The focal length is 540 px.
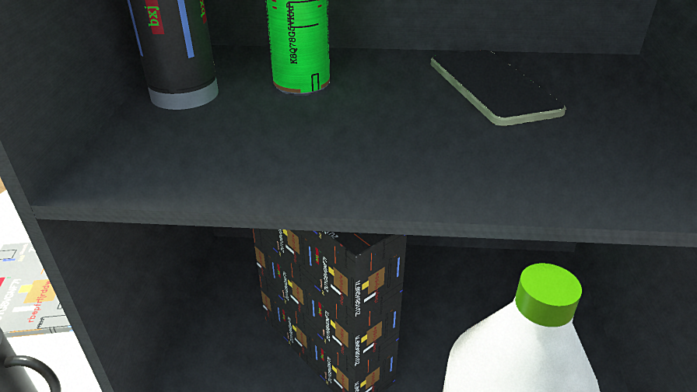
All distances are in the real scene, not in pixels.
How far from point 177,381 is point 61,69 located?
34.5 cm

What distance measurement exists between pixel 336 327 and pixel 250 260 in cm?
26.3

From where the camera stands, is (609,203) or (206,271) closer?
(609,203)

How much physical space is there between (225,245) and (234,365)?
0.203 metres

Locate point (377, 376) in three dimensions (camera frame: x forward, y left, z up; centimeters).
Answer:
(53.4, -2.9, -17.9)

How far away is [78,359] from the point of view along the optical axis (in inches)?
23.99

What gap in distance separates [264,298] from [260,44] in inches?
11.20

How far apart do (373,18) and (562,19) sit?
19.3 centimetres

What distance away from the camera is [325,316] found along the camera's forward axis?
0.500m

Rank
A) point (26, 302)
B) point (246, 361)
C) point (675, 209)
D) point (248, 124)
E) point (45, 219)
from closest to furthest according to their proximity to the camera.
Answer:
point (675, 209)
point (45, 219)
point (248, 124)
point (246, 361)
point (26, 302)

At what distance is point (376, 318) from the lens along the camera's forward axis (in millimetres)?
478

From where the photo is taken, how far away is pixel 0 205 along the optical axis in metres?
0.842

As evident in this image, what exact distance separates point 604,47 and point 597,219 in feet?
0.983

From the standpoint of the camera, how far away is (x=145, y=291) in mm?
542

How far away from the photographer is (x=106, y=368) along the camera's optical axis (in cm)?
47.0

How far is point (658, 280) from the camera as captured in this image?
0.510 meters

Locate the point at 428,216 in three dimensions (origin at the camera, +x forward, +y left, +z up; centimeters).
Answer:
(34.8, -5.2, -1.3)

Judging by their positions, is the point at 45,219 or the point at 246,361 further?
the point at 246,361

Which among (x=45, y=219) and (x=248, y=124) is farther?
(x=248, y=124)

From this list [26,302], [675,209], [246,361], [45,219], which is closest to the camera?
[675,209]

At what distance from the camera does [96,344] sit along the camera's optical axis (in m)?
0.452

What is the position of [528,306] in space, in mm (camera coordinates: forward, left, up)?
(272, -91, -56)

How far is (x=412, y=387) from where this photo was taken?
0.566 m
